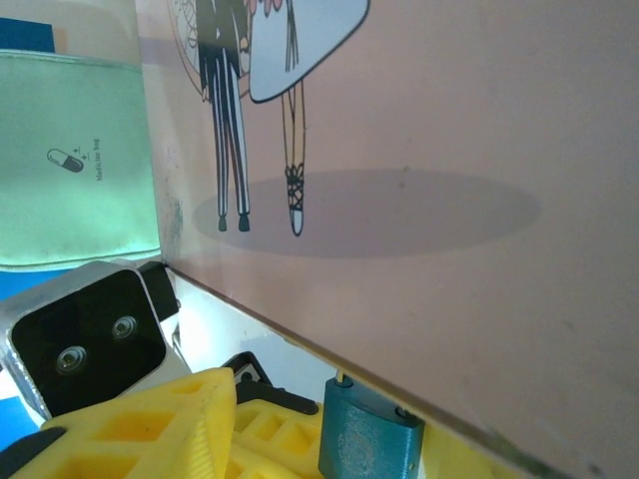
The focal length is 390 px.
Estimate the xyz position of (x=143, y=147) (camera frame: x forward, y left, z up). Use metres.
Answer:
(0.517, 0.231, 0.123)

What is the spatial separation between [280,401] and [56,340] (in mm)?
74

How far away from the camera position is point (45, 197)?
0.462 metres

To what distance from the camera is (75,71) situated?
475 mm

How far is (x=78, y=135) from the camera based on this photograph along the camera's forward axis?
0.478 metres

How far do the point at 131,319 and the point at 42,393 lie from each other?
3.4cm

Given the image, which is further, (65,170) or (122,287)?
(65,170)

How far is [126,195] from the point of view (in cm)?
50.8

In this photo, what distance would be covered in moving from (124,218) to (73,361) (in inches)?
16.72

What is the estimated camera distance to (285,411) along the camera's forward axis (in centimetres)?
12.0

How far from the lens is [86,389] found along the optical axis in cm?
12.7

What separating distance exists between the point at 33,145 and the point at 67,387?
44.5 centimetres

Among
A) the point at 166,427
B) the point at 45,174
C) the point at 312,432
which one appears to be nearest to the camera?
the point at 166,427

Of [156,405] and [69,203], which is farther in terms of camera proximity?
[69,203]

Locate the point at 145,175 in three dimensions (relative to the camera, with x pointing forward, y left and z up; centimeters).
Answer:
(51.9, 22.9, 8.6)

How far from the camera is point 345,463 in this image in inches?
3.46

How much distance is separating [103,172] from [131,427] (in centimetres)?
50.4

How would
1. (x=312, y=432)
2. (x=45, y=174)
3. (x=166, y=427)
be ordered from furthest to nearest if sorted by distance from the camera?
1. (x=45, y=174)
2. (x=312, y=432)
3. (x=166, y=427)

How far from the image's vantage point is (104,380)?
0.432ft

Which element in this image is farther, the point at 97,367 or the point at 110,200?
the point at 110,200

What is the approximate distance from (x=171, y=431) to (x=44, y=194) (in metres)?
0.507

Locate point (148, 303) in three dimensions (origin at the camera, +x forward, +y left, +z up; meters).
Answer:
(0.150, 0.065, -0.025)

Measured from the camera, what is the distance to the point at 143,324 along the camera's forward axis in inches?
5.75
